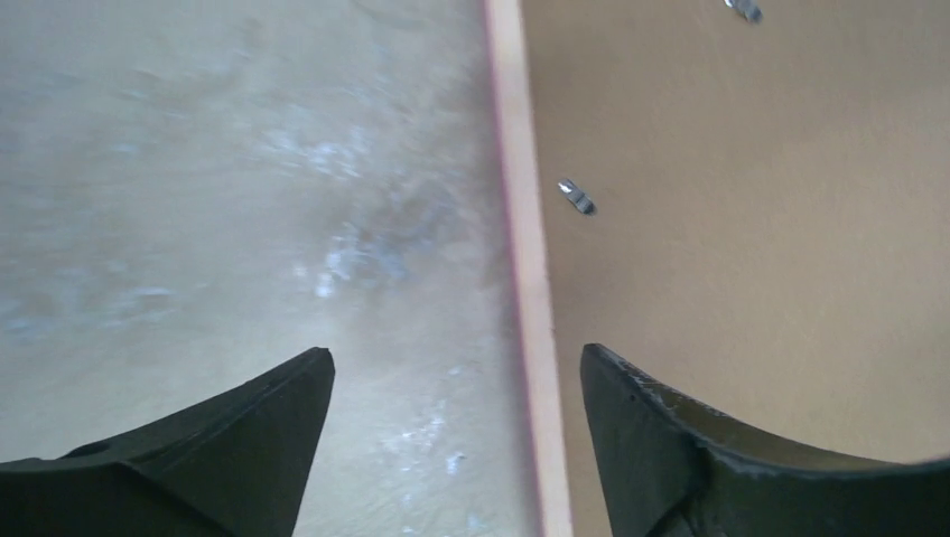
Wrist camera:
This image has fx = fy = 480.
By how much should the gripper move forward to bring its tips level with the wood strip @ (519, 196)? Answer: 0.114 metres from the fingertips.
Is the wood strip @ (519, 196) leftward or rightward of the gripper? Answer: Right!
